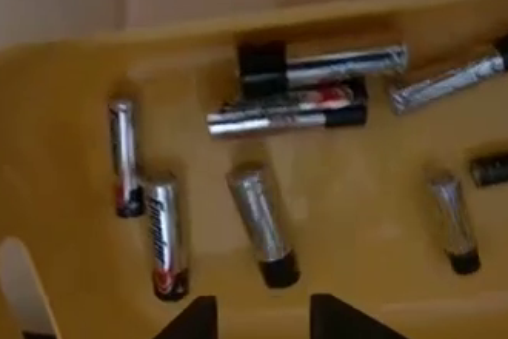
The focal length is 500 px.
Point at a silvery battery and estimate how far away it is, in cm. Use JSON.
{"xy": [127, 188], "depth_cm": 17.4}
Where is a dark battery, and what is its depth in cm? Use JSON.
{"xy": [274, 73], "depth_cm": 14.6}
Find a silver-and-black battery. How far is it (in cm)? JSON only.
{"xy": [250, 184], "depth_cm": 17.2}
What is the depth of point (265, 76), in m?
0.147
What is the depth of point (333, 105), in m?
0.150
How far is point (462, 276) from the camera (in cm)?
19.0
